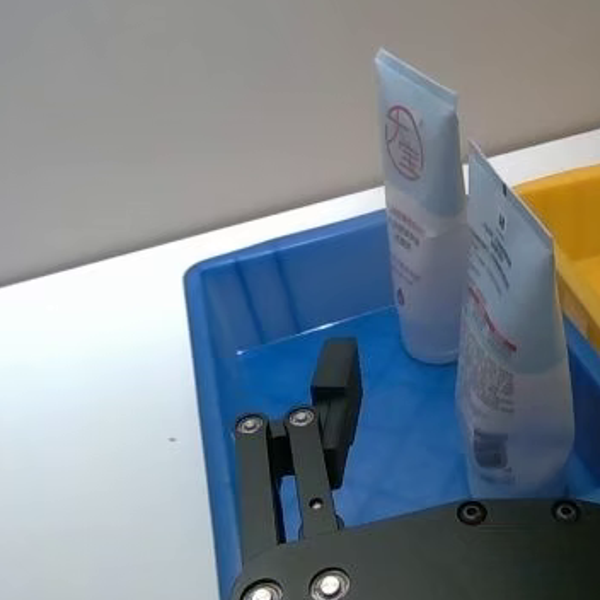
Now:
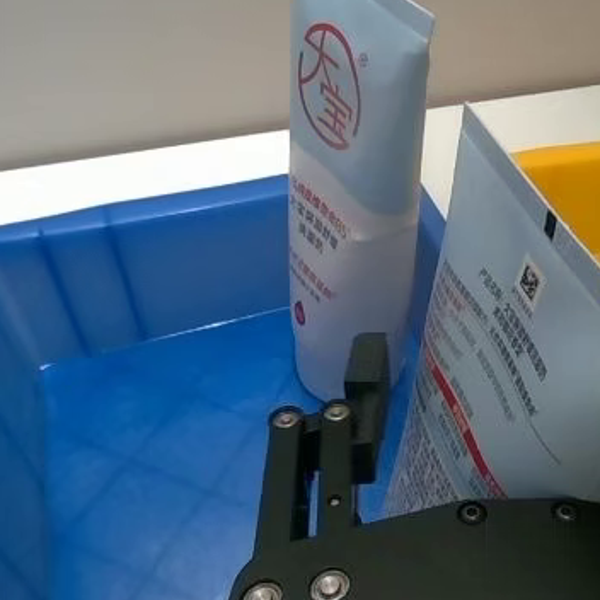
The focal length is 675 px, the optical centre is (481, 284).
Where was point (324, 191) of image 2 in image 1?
[407, 209]
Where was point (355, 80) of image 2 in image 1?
[418, 137]
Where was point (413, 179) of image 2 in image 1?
[460, 192]
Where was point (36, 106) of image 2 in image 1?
[215, 188]
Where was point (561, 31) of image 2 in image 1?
[595, 81]
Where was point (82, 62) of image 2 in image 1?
[243, 153]
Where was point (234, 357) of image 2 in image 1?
[360, 339]
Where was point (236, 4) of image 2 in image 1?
[343, 98]
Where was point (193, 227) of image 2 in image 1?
[327, 249]
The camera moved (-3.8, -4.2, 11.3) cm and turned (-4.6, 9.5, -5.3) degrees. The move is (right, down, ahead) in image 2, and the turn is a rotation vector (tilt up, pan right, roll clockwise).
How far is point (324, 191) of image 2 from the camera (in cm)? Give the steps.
Same point in image 1: (407, 209)
Lens distortion: small
With the camera's turn undone = (407, 209) rotated by (4.6, -9.5, 5.3) degrees = (299, 138)
Parallax in y = 138 − 191 = -53 px
Pixels from centre = 138 − 284 = -146 px
Depth = (focal length × move down − pixels from centre × move ahead) ÷ parallax = (675 × (-4.2) − (-146) × 11.3) ÷ (-53) = (-2835 − (-1649.8)) ÷ (-53) = -1185.2 ÷ (-53) = 22.4 cm
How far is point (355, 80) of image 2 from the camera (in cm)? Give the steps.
Same point in image 1: (418, 137)
Lens distortion: small
With the camera's turn undone = (418, 137) rotated by (4.6, -9.5, 5.3) degrees = (317, 63)
Parallax in x = 317 − 355 = -38 px
Pixels from centre = 317 − 481 = -164 px
Depth = (focal length × move right − pixels from centre × move ahead) ÷ parallax = (675 × (-3.8) − (-164) × 11.3) ÷ (-38) = (-2565 − (-1853.2)) ÷ (-38) = -711.8 ÷ (-38) = 18.7 cm
